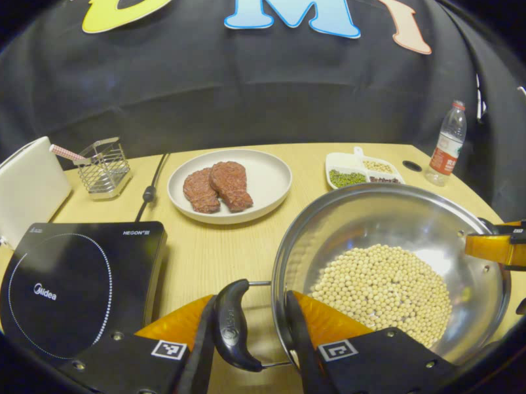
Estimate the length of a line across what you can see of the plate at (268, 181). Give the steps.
Actual span ≈ 22.3 cm
Opposite edges: (167, 186), (290, 186)
Apparent span = 290 − 167 = 123 px
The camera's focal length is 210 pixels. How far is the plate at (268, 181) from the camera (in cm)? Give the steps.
Distance from the camera = focal length × actual span ÷ apparent span = 210 × 22.3 ÷ 123 = 38.1 cm
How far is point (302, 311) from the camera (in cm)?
10.7
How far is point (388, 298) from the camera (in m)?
0.172
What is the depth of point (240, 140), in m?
0.574
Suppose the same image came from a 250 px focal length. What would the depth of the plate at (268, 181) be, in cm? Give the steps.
Distance from the camera = focal length × actual span ÷ apparent span = 250 × 22.3 ÷ 123 = 45.3 cm
